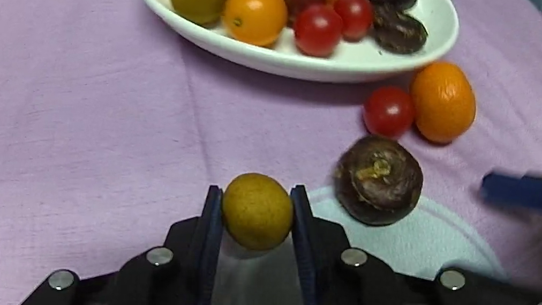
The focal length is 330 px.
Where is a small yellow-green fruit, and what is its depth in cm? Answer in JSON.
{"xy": [256, 210], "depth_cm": 10.4}
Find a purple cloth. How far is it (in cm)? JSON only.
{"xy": [14, 103], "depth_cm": 15.8}
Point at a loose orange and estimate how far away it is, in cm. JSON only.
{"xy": [443, 102], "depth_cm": 15.3}
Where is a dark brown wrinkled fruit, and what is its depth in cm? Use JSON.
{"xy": [378, 181], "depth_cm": 13.0}
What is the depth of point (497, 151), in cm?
17.5
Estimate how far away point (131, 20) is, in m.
0.214
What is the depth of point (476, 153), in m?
0.172
